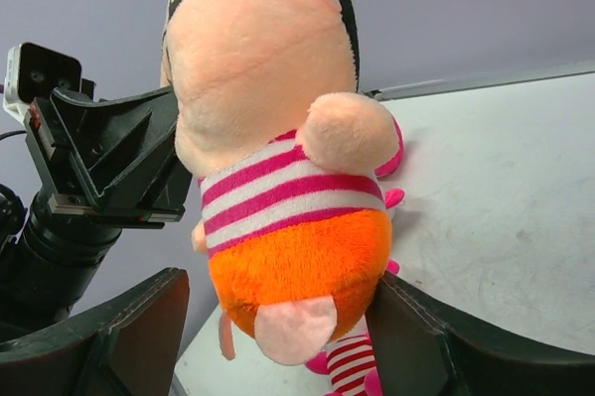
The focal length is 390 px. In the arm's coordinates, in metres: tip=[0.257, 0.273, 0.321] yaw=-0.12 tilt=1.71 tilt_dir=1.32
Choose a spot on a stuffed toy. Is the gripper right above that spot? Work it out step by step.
Stuffed toy: pixel (282, 144)
Going straight down, the gripper lands at: (267, 271)
Offset right in the picture ~ 0.034 m
Offset up in the picture ~ 0.015 m
Picture right, in the arm's axes = (cos(yaw), sin(yaw)) = (cos(-0.12), sin(-0.12)) = (0.993, -0.120)
Picture up, in the arm's axes = (-sin(yaw), cos(yaw)) = (0.120, 0.993)
Move = offset right * picture right + offset up * picture up = 0.034 * (0.993, -0.120) + 0.015 * (0.120, 0.993) = (0.036, 0.011) m
New position = tip + move = (0.257, 0.273) + (0.036, 0.011) = (0.293, 0.284) m
Distance to move = sqrt(0.036**2 + 0.011**2) = 0.038 m
Lined up (within 0.02 m)? 0.038 >= 0.02, so no
